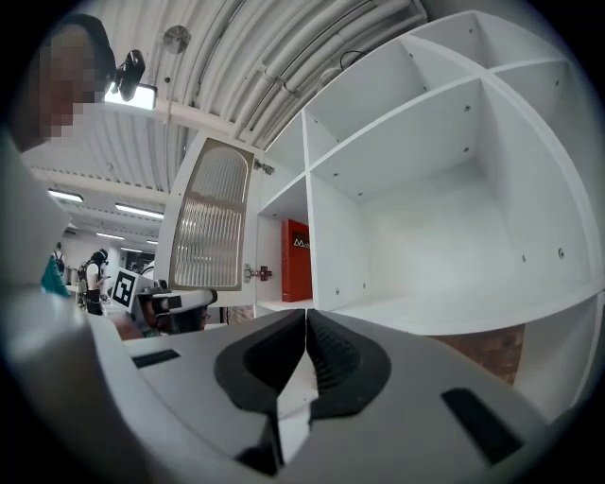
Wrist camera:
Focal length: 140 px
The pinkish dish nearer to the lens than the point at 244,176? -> Not visible.
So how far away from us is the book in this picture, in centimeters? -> 43.4 cm.
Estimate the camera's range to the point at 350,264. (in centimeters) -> 33.8 cm.
